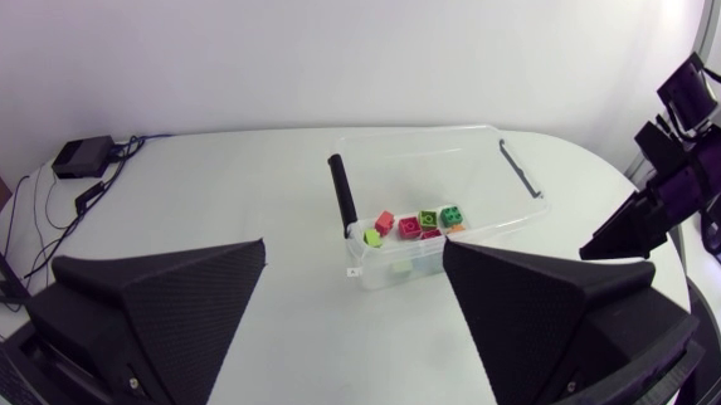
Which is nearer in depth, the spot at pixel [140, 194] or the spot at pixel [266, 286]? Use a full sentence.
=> The nearer to the camera, of the spot at pixel [140, 194] and the spot at pixel [266, 286], is the spot at pixel [266, 286].
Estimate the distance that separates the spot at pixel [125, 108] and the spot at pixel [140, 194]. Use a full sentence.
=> The spot at pixel [125, 108] and the spot at pixel [140, 194] are 26.4 centimeters apart.
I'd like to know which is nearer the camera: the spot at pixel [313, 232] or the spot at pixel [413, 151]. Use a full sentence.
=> Comparing the spot at pixel [313, 232] with the spot at pixel [413, 151], the nearer to the camera is the spot at pixel [413, 151].
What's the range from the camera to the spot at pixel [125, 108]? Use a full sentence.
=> The z-distance from the camera to the spot at pixel [125, 108] is 53.9 centimeters.
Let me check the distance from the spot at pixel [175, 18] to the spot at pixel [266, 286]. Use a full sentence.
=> The direct distance between the spot at pixel [175, 18] and the spot at pixel [266, 286] works out to 55.6 centimeters.
